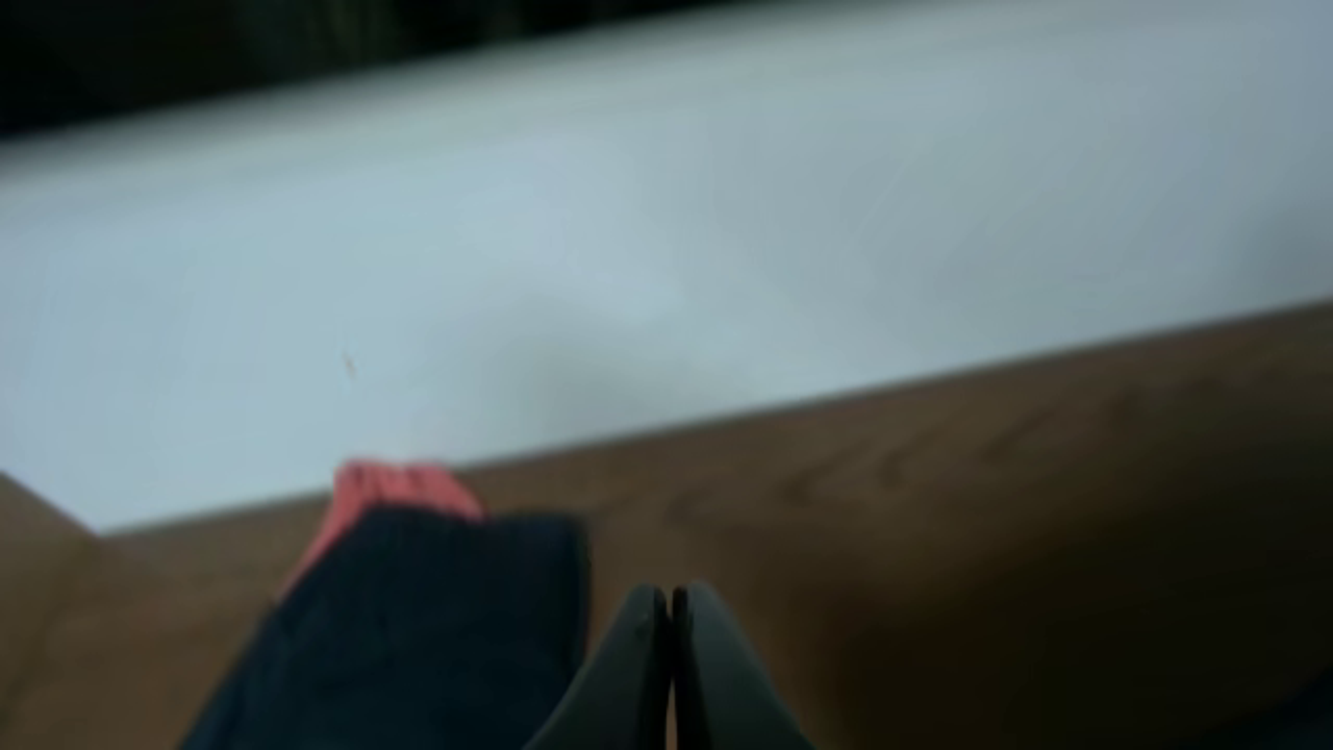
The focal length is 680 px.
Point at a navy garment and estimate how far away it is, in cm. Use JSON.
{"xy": [413, 653], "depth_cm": 51.2}
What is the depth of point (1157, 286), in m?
0.661
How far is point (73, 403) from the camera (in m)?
0.578
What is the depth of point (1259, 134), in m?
0.547
